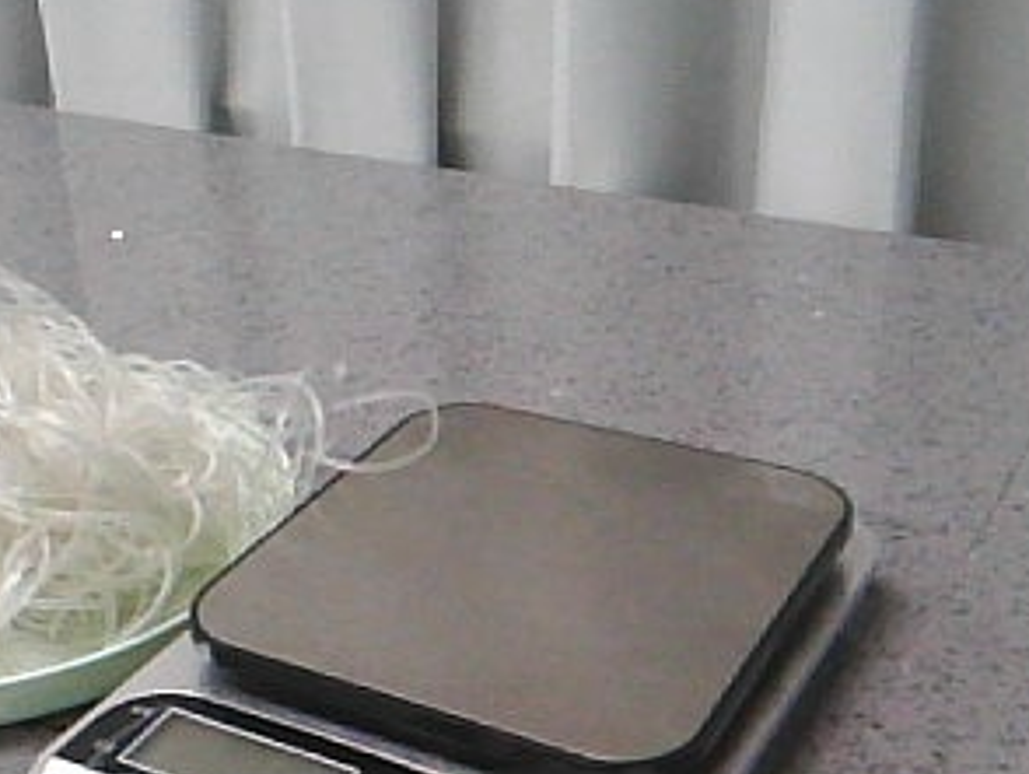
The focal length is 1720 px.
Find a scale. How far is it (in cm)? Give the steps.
Pixel: (530, 590)
Edge pixels: (155, 655), (860, 598)
Span in the image = √((860 − 155)² + (655 − 598)²) = 707 px
Actual span ≈ 18.4 cm
Depth = focal length × actual span ÷ span in the image = 1720 × 18.4 ÷ 707 = 44.8 cm
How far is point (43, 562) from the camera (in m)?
0.447
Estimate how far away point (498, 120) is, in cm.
84.0
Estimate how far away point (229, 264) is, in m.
0.737
